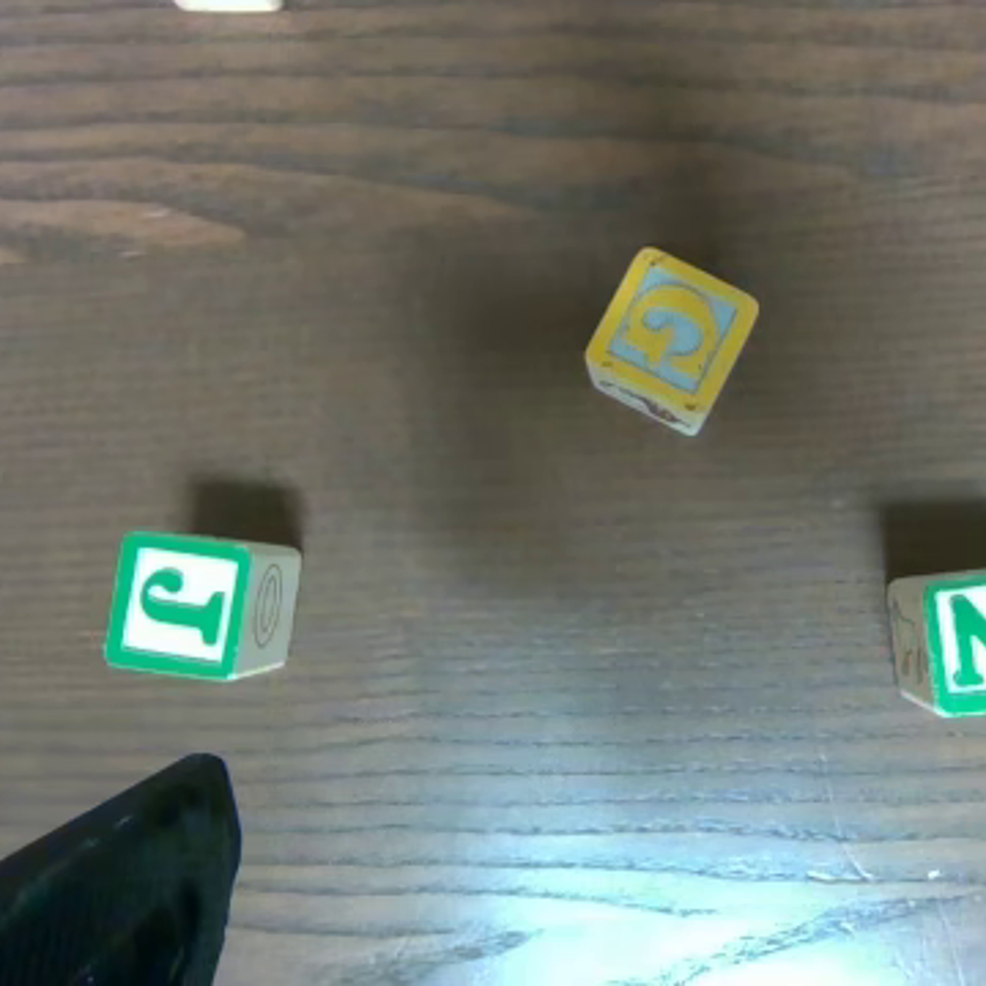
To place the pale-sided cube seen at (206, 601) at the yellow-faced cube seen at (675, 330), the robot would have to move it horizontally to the right in the image.
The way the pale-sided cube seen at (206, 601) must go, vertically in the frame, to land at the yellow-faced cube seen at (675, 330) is up.
